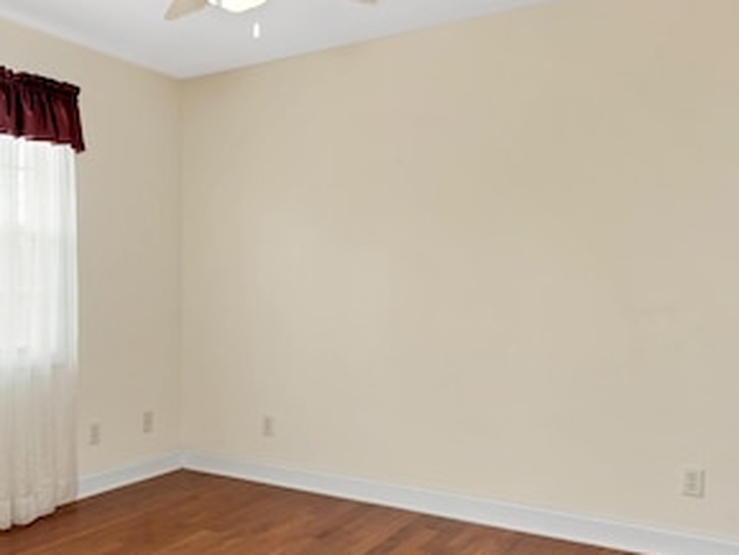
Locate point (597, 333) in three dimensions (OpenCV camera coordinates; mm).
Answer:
(1069, 273, 3696)

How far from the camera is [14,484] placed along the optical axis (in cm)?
347

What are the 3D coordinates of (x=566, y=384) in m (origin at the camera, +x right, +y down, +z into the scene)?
(0.94, 0.53, 3.75)

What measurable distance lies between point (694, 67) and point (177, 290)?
3.22 meters

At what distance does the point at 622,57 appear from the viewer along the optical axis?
144 inches

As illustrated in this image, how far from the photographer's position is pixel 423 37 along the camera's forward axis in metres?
4.10

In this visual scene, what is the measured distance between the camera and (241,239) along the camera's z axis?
15.3 ft

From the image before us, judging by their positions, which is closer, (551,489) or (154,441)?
(551,489)

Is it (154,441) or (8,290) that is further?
(154,441)

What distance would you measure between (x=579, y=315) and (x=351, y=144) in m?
1.60

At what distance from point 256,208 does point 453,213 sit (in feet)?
4.32

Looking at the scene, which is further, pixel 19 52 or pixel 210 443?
pixel 210 443

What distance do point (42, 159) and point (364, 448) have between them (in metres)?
2.43

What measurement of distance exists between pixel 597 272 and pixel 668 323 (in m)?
0.39

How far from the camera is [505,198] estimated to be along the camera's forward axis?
12.8 ft

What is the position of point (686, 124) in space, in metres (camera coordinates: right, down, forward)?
(1.40, -0.70, 3.53)

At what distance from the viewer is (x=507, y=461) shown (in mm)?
3870

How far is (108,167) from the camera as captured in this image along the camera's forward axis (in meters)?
4.24

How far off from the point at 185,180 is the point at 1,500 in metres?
2.36

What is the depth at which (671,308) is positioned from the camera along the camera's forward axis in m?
3.56

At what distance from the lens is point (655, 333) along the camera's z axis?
359 cm
